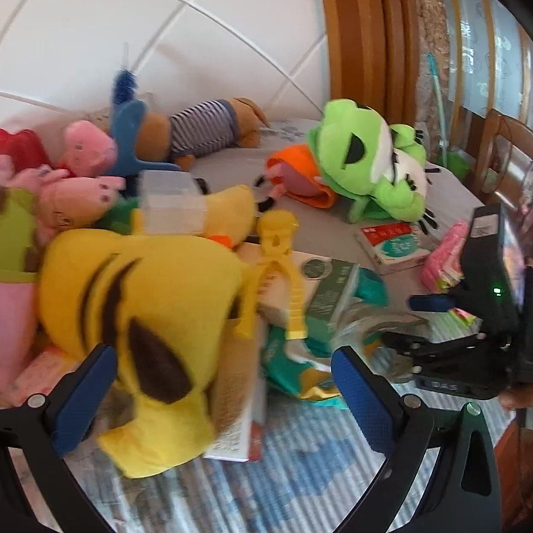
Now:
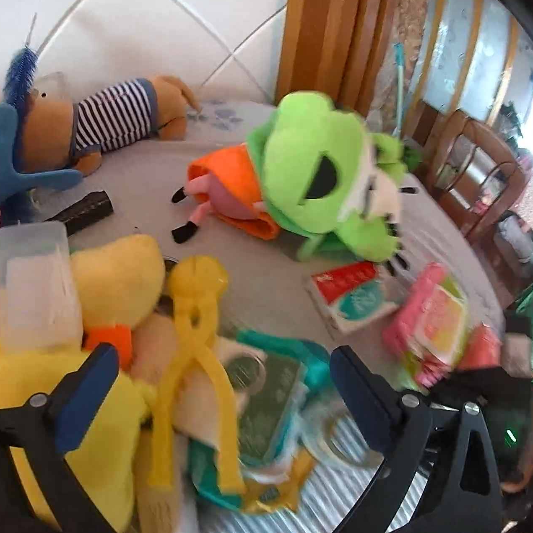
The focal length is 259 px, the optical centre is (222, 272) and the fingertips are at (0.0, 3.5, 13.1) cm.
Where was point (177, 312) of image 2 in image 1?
[263, 238]
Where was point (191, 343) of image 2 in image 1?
[273, 253]
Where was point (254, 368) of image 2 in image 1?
[321, 266]
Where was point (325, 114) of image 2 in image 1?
[354, 111]
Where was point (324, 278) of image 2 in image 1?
[370, 230]
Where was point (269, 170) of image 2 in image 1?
[321, 150]
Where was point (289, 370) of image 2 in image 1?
[347, 267]
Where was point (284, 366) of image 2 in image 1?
[344, 266]
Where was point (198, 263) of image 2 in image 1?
[278, 212]
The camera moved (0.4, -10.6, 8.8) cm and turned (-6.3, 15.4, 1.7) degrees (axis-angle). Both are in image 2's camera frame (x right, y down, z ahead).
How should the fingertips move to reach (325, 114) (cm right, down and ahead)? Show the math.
In image 1: (354, 111)
Lens distortion: too large to triangulate
Depth ≈ 17.6 cm
Right of the camera ≈ 8.7 cm
Down from the camera ≈ -13.3 cm
Offset = (right, down, depth) − fingertips = (8.7, -13.3, 17.6) − (0.0, 3.5, 13.1) = (8.7, -16.8, 4.5) cm
Is that point where the fingertips would close? no
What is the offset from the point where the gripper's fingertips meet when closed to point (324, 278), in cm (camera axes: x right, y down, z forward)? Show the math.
In image 1: (370, 230)
Lens distortion: too large to triangulate
Depth ≈ 26.0 cm
Right of the camera ≈ 10.9 cm
Down from the camera ≈ 0.6 cm
Offset = (right, down, depth) − fingertips = (10.9, 0.6, 26.0) − (0.0, 3.5, 13.1) = (10.9, -2.9, 12.9) cm
Is that point where the fingertips would close? no
